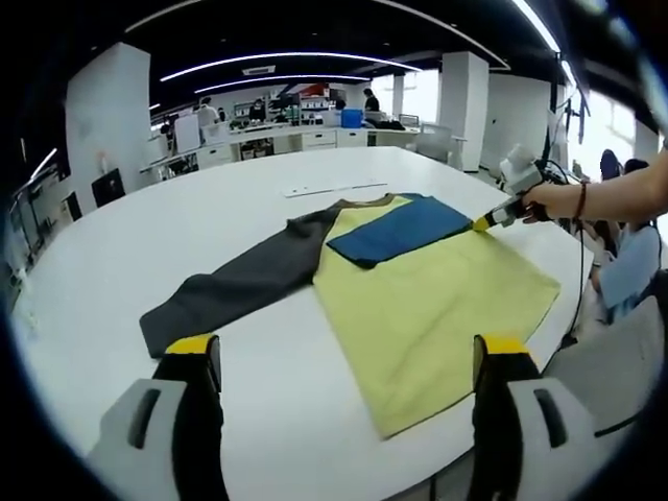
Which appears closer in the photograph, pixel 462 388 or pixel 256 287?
pixel 462 388

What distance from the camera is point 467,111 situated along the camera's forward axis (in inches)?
117.97

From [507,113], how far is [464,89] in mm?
1117

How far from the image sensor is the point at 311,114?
500.5cm

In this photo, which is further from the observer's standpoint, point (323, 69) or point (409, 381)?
point (323, 69)

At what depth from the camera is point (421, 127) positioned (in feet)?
8.681

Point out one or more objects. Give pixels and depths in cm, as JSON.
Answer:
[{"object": "garment", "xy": [438, 303], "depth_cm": 25.6}, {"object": "white worktop", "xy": [261, 418], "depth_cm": 14.2}]

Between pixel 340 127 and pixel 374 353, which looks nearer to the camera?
pixel 374 353

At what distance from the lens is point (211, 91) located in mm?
4185

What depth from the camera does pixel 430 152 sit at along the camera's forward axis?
8.547 feet

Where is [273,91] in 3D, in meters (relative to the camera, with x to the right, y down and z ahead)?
(-1.992, -4.460, 4.922)

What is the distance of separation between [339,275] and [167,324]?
9.93 inches

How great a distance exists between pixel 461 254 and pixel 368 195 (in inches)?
10.90

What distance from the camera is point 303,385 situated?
176mm

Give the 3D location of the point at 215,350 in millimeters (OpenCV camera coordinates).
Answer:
(-63, 50, 86)

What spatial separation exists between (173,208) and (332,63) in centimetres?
623.1

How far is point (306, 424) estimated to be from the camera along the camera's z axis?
0.466 ft

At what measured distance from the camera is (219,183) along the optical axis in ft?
2.190
